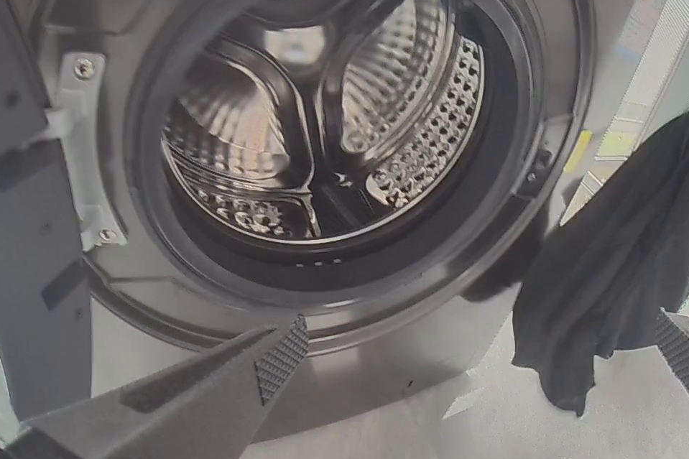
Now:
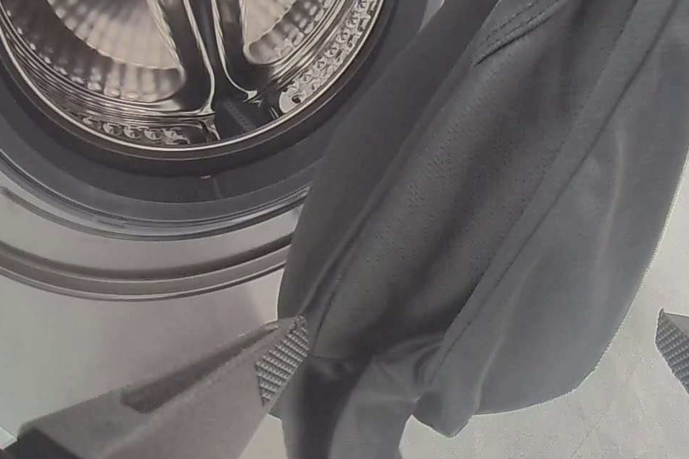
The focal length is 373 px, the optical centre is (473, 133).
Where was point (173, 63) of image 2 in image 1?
[280, 149]
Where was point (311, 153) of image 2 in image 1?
[410, 252]
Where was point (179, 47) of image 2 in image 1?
[287, 138]
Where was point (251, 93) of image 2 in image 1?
[343, 177]
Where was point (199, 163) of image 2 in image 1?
[318, 253]
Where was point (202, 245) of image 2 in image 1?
[321, 320]
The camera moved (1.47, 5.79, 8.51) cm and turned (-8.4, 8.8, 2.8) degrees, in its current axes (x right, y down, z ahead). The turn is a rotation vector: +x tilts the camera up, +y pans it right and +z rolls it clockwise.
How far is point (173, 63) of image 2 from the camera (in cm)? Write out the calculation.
In image 1: (280, 149)
Lens distortion: too large to triangulate
Depth by eye ≈ 40.3 cm
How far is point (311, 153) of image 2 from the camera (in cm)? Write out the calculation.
In image 1: (410, 252)
Lens distortion: too large to triangulate
Depth by eye ≈ 29.8 cm
